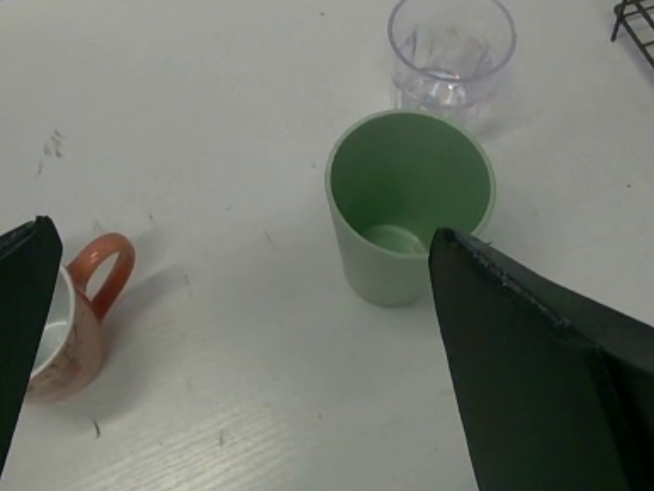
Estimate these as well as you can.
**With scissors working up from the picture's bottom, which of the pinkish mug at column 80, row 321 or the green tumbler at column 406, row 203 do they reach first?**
The pinkish mug.

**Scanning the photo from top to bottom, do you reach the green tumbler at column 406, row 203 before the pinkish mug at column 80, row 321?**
Yes.

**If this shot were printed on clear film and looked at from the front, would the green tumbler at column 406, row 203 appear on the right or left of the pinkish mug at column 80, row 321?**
Right.

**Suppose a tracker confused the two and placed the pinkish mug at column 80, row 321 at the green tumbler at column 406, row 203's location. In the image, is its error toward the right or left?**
Right.

